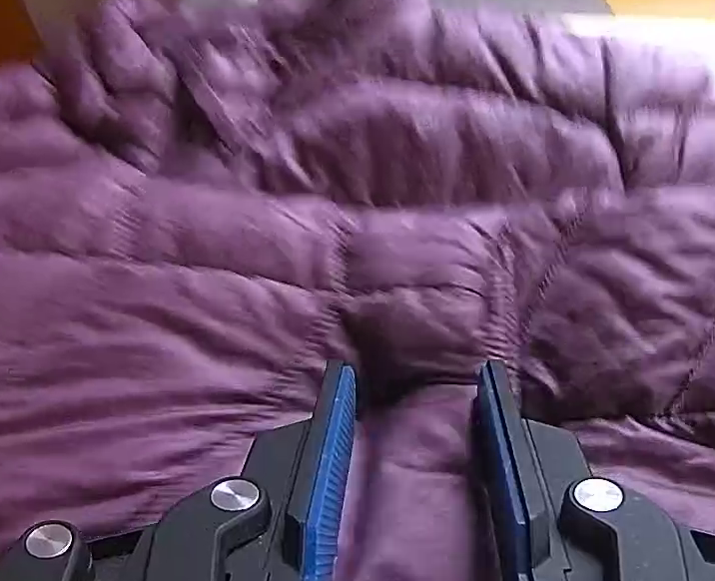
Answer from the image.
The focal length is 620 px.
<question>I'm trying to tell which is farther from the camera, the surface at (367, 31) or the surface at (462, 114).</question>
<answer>surface at (367, 31)</answer>
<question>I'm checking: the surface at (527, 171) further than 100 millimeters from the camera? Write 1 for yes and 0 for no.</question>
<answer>1</answer>
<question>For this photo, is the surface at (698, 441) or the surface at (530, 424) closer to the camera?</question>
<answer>surface at (530, 424)</answer>
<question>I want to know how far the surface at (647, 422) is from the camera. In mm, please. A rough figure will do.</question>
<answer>124</answer>
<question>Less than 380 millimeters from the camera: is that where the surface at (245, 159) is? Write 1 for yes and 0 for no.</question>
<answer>1</answer>
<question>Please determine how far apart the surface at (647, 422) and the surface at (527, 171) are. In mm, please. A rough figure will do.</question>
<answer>85</answer>
